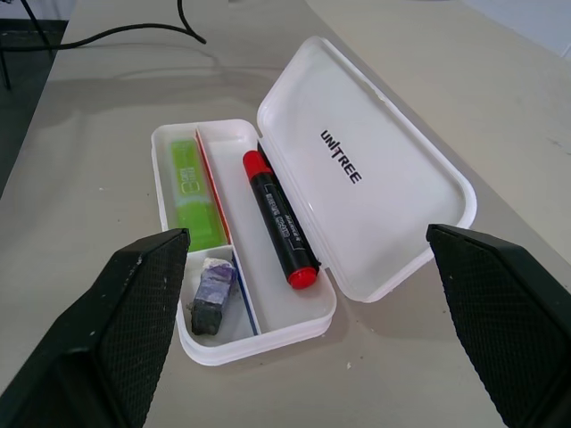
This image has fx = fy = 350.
From the camera's point of view, which is nearer: the surface at x=397, y=208 or the surface at x=526, y=359?
surface at x=526, y=359

How far does the surface at x=201, y=346 lie from the point of view of this shot, in m? Leave out the unit.
0.175

Estimate the distance between the camera and the surface at x=444, y=137. Answer in m. Leave out the unit.
0.368

